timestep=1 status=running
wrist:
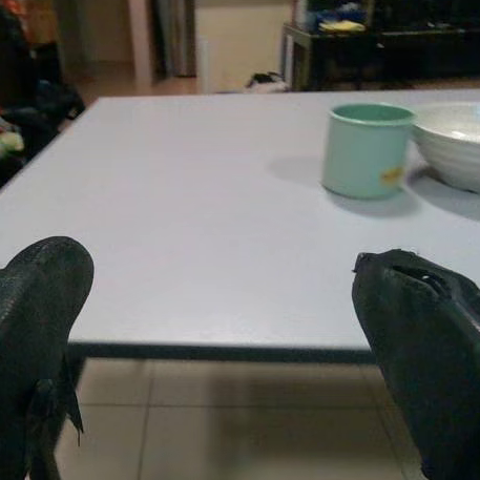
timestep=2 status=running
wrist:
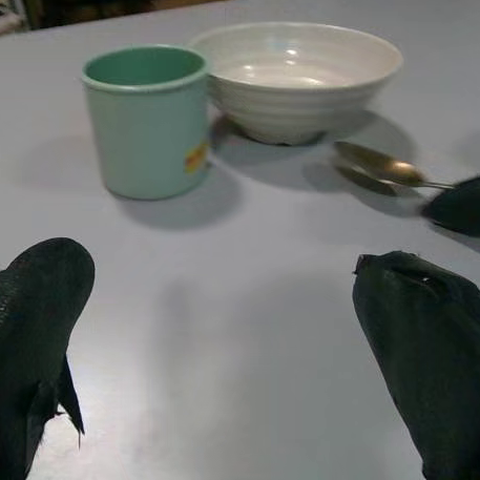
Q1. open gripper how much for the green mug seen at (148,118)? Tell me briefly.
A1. Something like 8.1 cm.

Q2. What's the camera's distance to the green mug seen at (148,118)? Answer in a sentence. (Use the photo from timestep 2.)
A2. It's roughly 26.5 cm from the lens.

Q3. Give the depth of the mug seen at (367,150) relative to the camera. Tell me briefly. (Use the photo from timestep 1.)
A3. Close to 39.5 cm.

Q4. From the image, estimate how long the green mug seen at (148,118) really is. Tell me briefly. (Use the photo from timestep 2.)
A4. Probably 11.4 cm.

